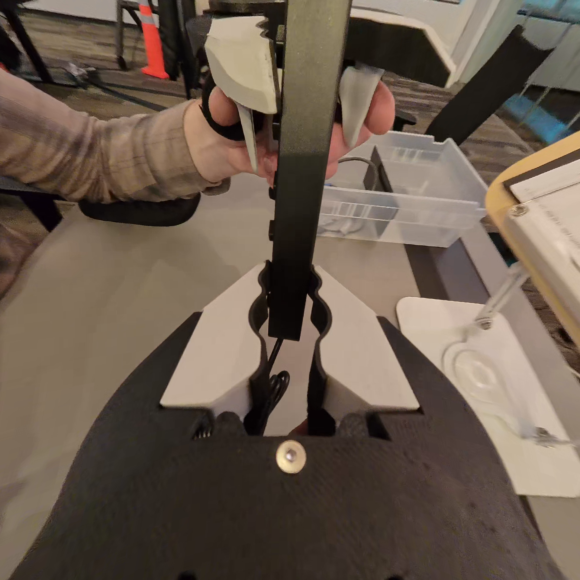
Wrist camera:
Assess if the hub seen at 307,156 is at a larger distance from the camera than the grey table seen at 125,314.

nope

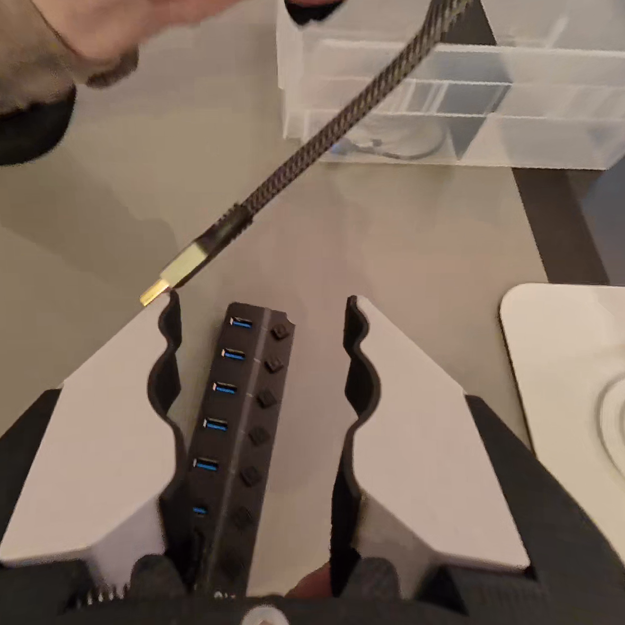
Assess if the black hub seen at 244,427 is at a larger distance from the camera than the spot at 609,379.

nope

